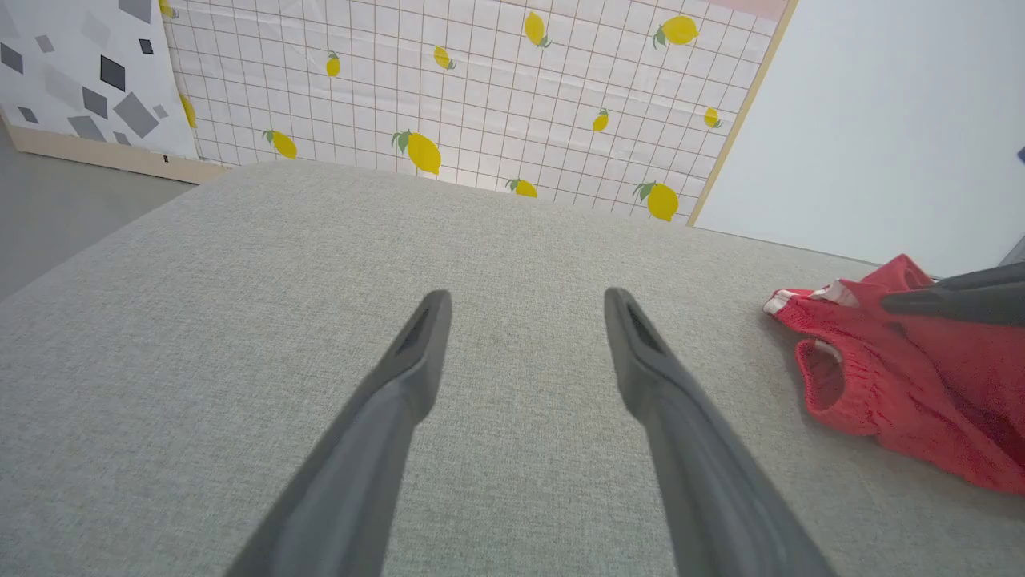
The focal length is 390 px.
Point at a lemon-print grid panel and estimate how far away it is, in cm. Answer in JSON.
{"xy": [480, 89], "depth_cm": 82.9}
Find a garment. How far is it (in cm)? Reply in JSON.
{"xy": [881, 377], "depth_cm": 21.2}
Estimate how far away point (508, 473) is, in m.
0.179
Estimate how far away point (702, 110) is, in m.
0.823
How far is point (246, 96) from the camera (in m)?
0.863
